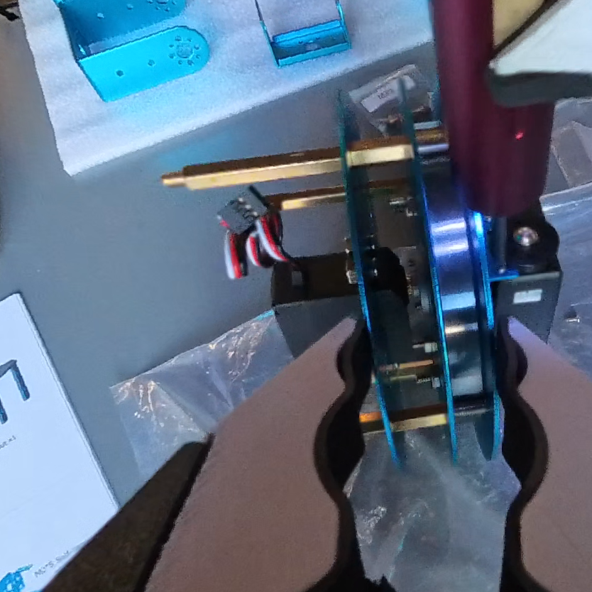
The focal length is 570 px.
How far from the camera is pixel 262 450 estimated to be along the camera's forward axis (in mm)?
92

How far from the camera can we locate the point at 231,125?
34.0cm

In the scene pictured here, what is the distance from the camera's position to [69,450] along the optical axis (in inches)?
10.17

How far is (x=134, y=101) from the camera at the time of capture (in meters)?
0.363

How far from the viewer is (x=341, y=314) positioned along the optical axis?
155mm

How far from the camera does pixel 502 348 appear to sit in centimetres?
11.6

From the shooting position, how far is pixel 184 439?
24.6 centimetres

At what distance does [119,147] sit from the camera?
345 millimetres
